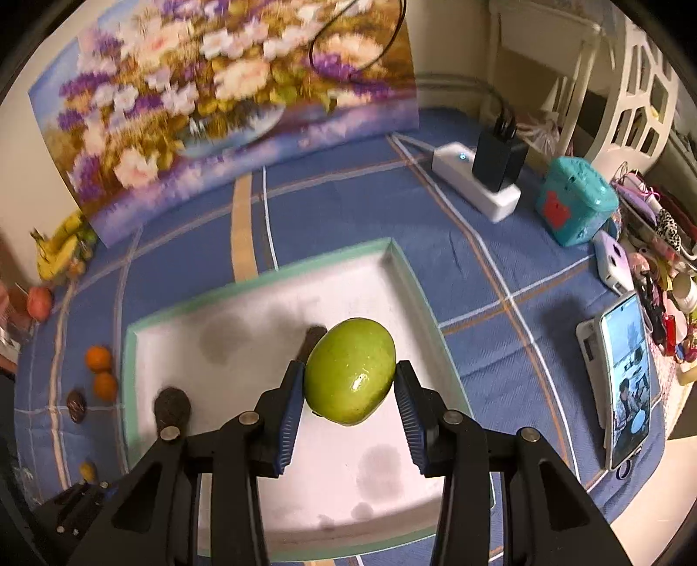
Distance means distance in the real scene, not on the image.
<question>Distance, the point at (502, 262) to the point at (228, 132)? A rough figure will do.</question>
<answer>approx. 38 centimeters</answer>
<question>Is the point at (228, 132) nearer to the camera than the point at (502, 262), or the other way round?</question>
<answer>the point at (502, 262)</answer>
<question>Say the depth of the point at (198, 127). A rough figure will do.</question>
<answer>approx. 27 centimeters</answer>
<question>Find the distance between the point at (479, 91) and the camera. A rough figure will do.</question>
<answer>approx. 37 centimeters</answer>
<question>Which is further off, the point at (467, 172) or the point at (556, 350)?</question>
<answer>the point at (467, 172)</answer>
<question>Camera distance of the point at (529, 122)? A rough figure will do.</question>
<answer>approx. 32 centimeters</answer>
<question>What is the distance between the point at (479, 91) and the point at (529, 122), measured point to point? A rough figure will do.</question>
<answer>approx. 12 centimeters</answer>
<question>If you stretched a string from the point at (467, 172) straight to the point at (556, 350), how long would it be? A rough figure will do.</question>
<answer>approx. 21 centimeters</answer>
